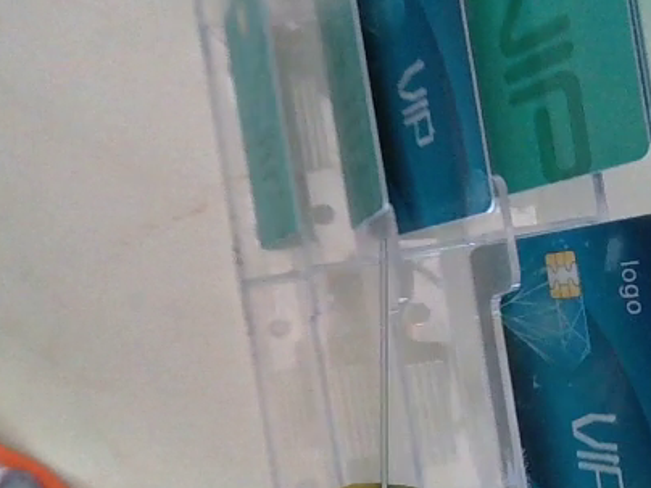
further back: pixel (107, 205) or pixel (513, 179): pixel (107, 205)
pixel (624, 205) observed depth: 23.4 cm
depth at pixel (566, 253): 14.8 cm
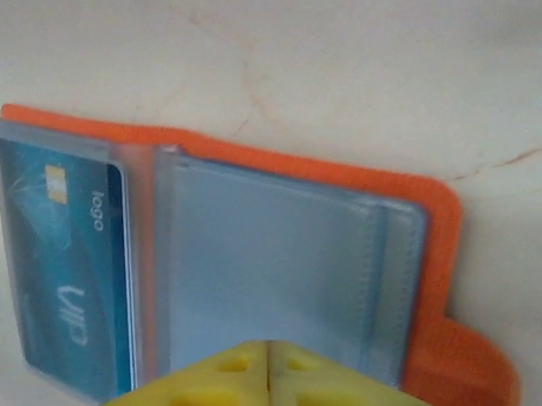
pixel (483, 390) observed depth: 10.4 cm
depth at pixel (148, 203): 12.7 cm
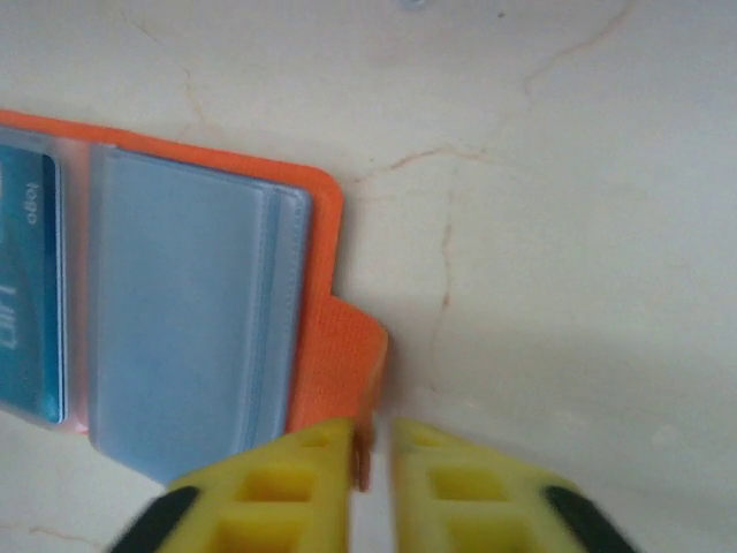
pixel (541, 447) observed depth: 11.0 cm
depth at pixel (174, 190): 11.5 cm
